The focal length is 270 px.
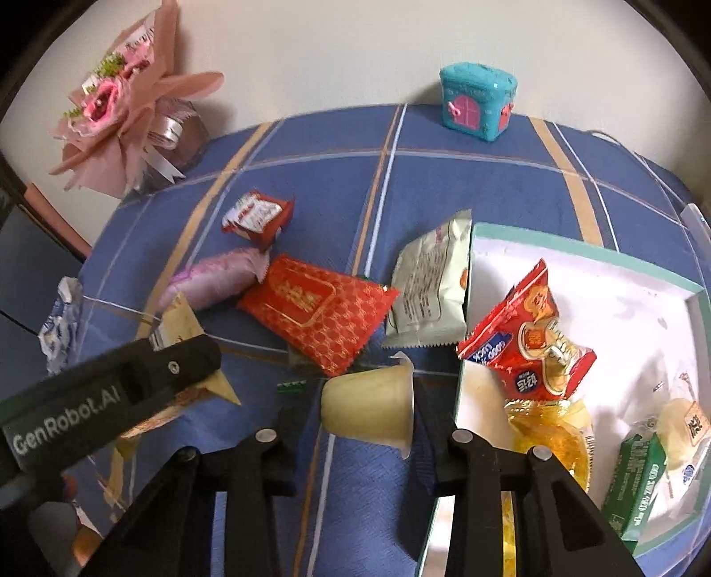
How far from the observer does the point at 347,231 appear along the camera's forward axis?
225mm

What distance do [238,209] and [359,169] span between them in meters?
0.130

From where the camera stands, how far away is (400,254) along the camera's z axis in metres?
0.189

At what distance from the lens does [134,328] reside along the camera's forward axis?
237 mm

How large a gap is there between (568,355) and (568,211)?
177 mm

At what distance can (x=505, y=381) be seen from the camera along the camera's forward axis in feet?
0.468

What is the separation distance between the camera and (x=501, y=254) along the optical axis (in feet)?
0.609

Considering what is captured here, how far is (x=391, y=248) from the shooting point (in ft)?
0.689

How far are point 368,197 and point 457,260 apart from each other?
12.8cm

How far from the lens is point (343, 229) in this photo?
22.7 centimetres

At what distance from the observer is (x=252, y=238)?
23.7cm

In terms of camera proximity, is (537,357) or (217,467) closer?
(217,467)

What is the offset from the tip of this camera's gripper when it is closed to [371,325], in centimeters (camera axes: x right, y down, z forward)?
(0.5, -2.9, 2.0)

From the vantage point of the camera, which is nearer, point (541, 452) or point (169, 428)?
point (541, 452)

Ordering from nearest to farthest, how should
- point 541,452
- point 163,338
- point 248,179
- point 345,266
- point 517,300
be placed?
point 541,452 → point 163,338 → point 517,300 → point 345,266 → point 248,179

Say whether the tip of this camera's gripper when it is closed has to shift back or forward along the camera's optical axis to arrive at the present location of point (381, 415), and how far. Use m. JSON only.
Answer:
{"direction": "back", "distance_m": 0.029}

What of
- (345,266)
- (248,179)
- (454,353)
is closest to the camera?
(454,353)

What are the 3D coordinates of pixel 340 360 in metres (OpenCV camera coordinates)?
(-0.010, 0.025, 0.142)

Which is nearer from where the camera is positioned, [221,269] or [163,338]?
[163,338]

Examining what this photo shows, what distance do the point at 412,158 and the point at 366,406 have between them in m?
0.257

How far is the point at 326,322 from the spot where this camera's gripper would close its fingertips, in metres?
0.044

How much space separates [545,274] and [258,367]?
0.665ft

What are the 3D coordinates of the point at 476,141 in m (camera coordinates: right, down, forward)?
(0.138, -0.203, 0.257)

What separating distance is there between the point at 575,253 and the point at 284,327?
0.219 meters

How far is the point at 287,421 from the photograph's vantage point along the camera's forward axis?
0.285 ft

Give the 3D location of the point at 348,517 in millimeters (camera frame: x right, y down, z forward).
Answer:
(-7, 129, 137)

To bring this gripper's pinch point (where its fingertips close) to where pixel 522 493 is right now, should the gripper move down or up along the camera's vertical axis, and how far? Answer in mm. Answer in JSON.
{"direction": "down", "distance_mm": 19}
